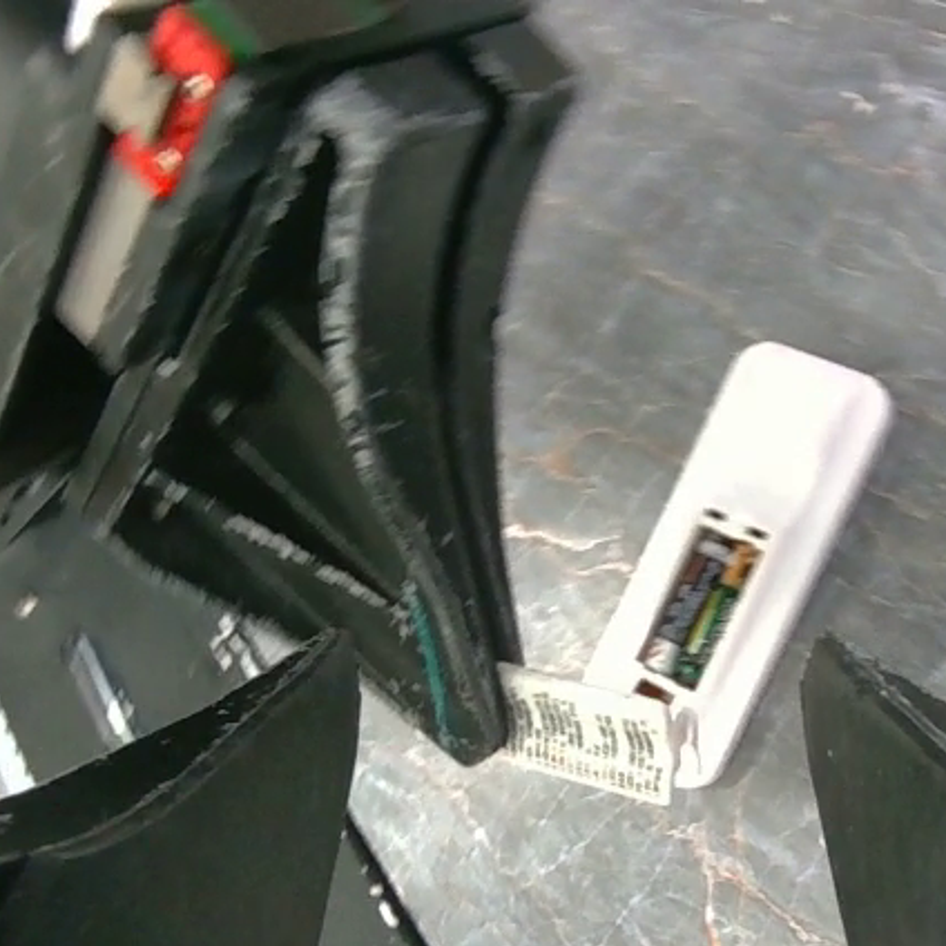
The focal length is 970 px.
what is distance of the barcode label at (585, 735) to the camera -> I'd say 0.175 metres.
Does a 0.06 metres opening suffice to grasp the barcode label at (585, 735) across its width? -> yes
